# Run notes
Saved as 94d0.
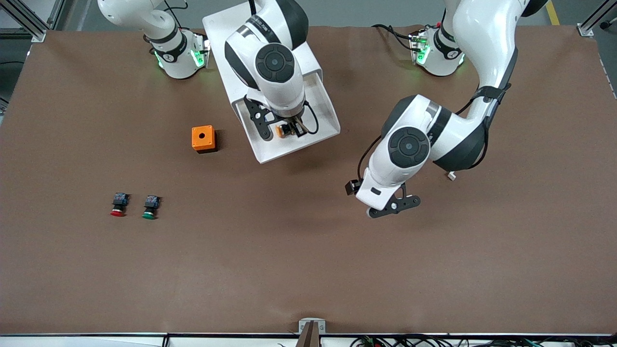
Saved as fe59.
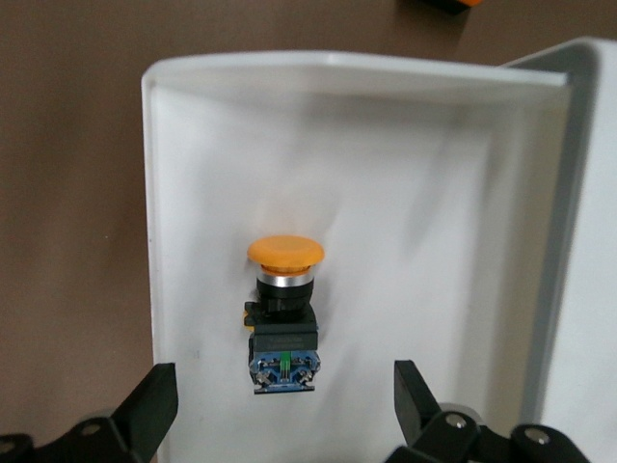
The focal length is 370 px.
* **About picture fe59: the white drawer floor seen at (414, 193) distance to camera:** 20.7 centimeters
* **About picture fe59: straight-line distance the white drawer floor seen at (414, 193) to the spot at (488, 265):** 5.9 centimeters
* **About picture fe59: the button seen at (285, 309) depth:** 18.6 centimeters
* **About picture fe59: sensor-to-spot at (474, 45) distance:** 41.8 centimeters
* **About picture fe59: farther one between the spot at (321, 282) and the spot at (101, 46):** the spot at (101, 46)
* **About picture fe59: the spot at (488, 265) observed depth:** 21.1 centimeters
